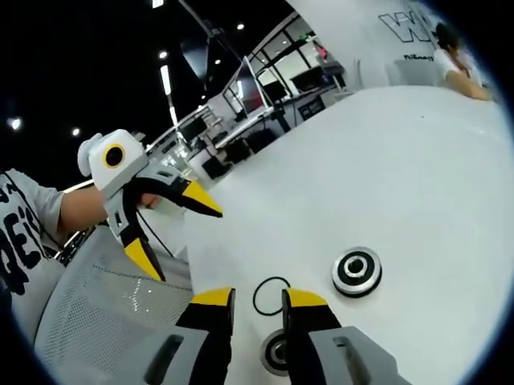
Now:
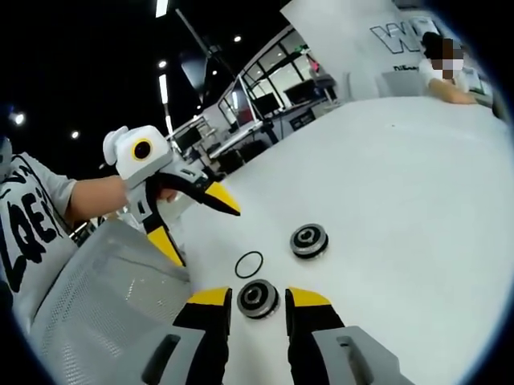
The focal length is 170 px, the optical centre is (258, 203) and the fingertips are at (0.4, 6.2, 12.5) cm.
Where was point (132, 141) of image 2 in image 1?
[103, 148]
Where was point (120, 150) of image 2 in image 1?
[93, 159]
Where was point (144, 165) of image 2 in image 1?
[119, 172]
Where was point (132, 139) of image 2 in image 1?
[103, 146]
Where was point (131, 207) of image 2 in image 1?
[109, 218]
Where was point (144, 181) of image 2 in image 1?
[121, 189]
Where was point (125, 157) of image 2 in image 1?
[98, 166]
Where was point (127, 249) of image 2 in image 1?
[117, 262]
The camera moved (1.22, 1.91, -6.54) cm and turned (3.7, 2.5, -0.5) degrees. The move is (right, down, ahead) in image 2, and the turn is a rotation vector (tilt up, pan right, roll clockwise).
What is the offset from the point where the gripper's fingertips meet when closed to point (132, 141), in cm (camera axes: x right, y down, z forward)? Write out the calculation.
Same point in image 1: (103, 148)
Lens distortion: too large to triangulate
Depth by eye ≈ 14.6 cm
Right of the camera ≈ -14.6 cm
Down from the camera ≈ -7.1 cm
Offset = (right, down, depth) − fingertips = (-14.6, -7.1, 14.6) − (0.4, 6.2, 12.5) = (-15.0, -13.3, 2.1) cm
Would the fingertips close on that exact spot? no
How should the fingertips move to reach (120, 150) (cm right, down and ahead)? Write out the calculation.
Same point in image 1: (93, 159)
Lens distortion: too large to triangulate
Depth by eye ≈ 13.8 cm
Right of the camera ≈ -15.6 cm
Down from the camera ≈ -6.0 cm
Offset = (right, down, depth) − fingertips = (-15.6, -6.0, 13.8) − (0.4, 6.2, 12.5) = (-16.0, -12.2, 1.3) cm
Would the fingertips close on that exact spot? no
